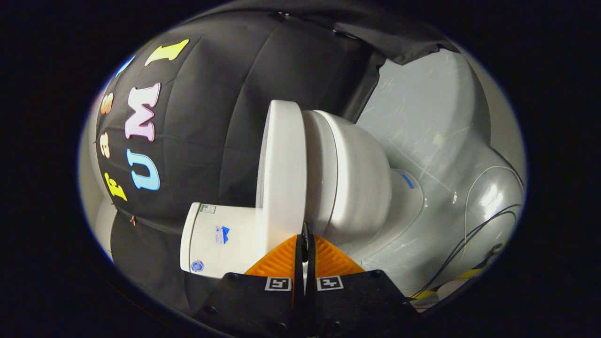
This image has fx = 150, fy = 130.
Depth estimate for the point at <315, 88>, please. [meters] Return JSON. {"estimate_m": 0.667}
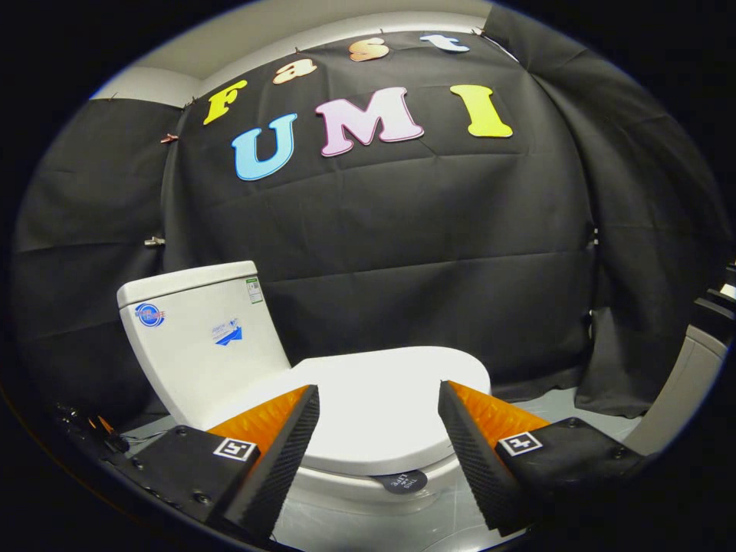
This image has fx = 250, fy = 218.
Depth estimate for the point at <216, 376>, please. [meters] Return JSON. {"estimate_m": 0.408}
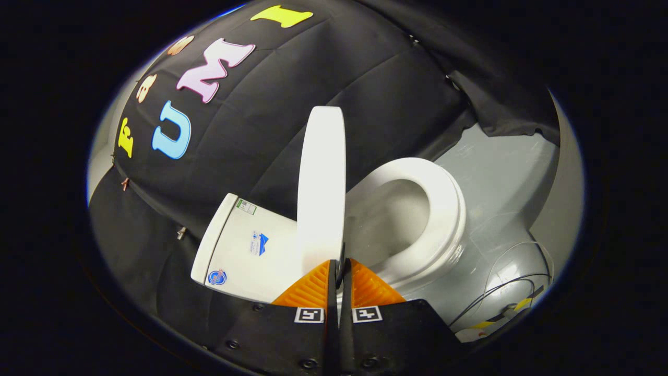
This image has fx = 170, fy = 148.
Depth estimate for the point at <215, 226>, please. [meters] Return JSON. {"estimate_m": 0.406}
